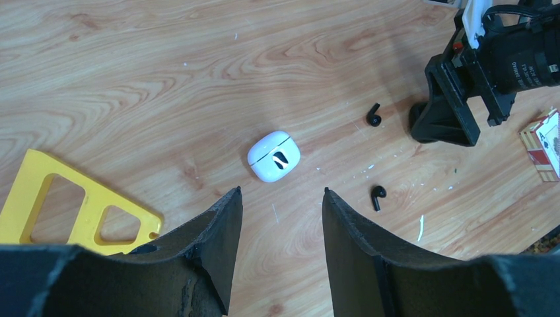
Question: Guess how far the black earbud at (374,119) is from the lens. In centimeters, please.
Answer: About 35.0 cm

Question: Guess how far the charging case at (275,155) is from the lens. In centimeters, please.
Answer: About 29.5 cm

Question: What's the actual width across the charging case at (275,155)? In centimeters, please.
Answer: About 5.2 cm

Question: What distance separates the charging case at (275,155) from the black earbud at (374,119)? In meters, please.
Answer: About 0.139 m

